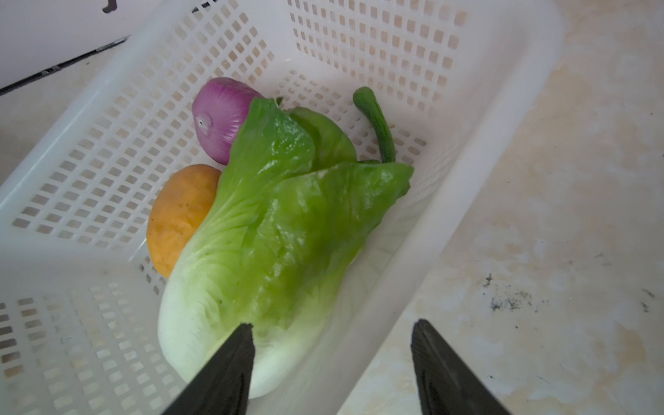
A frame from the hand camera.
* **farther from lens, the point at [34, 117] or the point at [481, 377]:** the point at [34, 117]
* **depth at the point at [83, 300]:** 224 mm
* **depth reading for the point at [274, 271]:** 124 mm
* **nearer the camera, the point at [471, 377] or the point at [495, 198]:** the point at [471, 377]
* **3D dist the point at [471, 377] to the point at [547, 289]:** 155 mm
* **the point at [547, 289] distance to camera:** 179 mm
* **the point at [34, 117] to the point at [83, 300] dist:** 381 mm
